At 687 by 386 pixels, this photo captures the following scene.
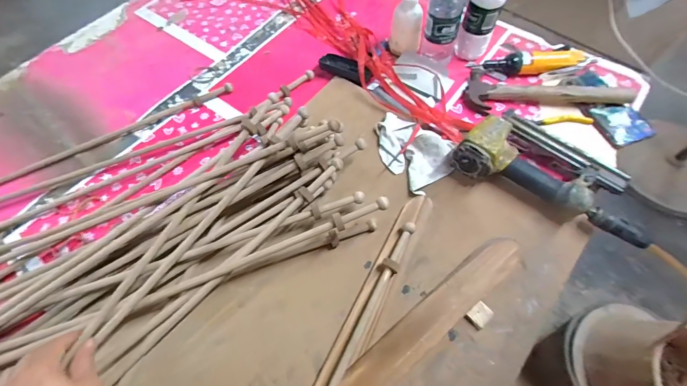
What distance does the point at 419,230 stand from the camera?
0.49 m

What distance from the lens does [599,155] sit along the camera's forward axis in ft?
1.85

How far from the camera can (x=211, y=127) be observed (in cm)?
64.1

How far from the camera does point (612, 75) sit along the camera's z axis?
617 mm

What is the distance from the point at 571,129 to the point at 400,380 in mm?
478

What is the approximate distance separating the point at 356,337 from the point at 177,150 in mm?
449

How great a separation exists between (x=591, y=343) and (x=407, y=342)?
0.56 m

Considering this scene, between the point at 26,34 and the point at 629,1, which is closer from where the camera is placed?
the point at 629,1

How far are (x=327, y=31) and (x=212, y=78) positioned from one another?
0.859 feet

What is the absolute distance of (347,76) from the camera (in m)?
0.65

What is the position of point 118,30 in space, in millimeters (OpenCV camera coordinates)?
(-506, -366, 769)

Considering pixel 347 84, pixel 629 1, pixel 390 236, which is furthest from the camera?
pixel 629 1

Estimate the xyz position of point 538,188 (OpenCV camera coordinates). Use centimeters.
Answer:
(27.6, -0.7, 48.3)

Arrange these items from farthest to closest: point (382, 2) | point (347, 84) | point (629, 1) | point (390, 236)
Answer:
point (629, 1) > point (382, 2) > point (347, 84) > point (390, 236)

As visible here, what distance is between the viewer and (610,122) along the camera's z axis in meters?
0.57

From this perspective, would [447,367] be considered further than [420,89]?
No

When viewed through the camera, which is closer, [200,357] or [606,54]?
[200,357]

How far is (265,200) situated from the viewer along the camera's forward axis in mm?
523

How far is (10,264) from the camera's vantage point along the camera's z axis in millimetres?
514

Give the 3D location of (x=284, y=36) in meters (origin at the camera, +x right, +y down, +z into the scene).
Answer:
(-0.129, -0.341, 0.744)

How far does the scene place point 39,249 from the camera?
532 millimetres

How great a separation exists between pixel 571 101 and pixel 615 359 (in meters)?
0.52

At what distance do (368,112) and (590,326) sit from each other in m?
0.68
